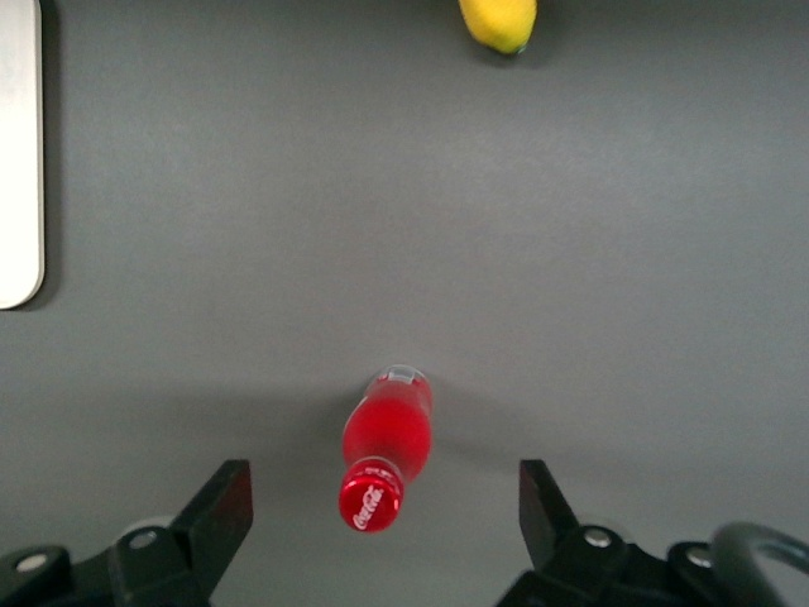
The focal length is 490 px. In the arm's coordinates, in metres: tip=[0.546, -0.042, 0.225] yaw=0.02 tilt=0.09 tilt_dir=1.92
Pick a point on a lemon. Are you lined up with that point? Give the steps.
Lemon: pixel (498, 22)
Where the gripper would land: (408, 356)
Offset right in the image: about 0.068 m
Offset up in the image: about 0.239 m
Image right, in the arm's axes = (cos(yaw), sin(yaw)) = (cos(0.02), sin(0.02)) = (1.000, 0.020)
Image up, in the arm's axes = (-sin(yaw), cos(yaw)) = (-0.020, 1.000)
Move = offset right * image right + offset up * image up = 0.068 * (1.000, 0.020) + 0.239 * (-0.020, 1.000) = (0.063, 0.240) m
Target = tip + move = (0.546, -0.042) + (0.063, 0.240) = (0.609, 0.198) m
Distance to move = sqrt(0.063^2 + 0.240^2) = 0.248 m
Lined up (within 0.02 m)? 0.248 >= 0.02, so no
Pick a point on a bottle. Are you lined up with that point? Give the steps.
Bottle: pixel (383, 445)
Where the gripper would land: (408, 356)
Offset right in the image: about -0.006 m
Offset up in the image: about -0.019 m
Image right, in the arm's axes = (cos(yaw), sin(yaw)) = (cos(0.02), sin(0.02)) = (1.000, 0.020)
Image up, in the arm's axes = (-sin(yaw), cos(yaw)) = (-0.020, 1.000)
Move = offset right * image right + offset up * image up = -0.006 * (1.000, 0.020) + (-0.019) * (-0.020, 1.000) = (-0.006, -0.019) m
Target = tip + move = (0.546, -0.042) + (-0.006, -0.019) = (0.540, -0.061) m
Distance to move = sqrt((-0.006)^2 + (-0.019)^2) = 0.01992 m
Lined up (within 0.02 m)? 0.01992 < 0.02, so yes
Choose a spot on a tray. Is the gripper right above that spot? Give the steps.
Tray: pixel (19, 153)
Where the gripper would land: (408, 356)
Offset right in the image: about -0.310 m
Offset up in the image: about 0.168 m
Image right, in the arm's axes = (cos(yaw), sin(yaw)) = (cos(0.02), sin(0.02)) = (1.000, 0.020)
Image up, in the arm's axes = (-sin(yaw), cos(yaw)) = (-0.020, 1.000)
Move = offset right * image right + offset up * image up = -0.310 * (1.000, 0.020) + 0.168 * (-0.020, 1.000) = (-0.313, 0.162) m
Target = tip + move = (0.546, -0.042) + (-0.313, 0.162) = (0.233, 0.120) m
Distance to move = sqrt((-0.313)^2 + 0.162^2) = 0.352 m
Lined up (within 0.02 m)? 0.352 >= 0.02, so no
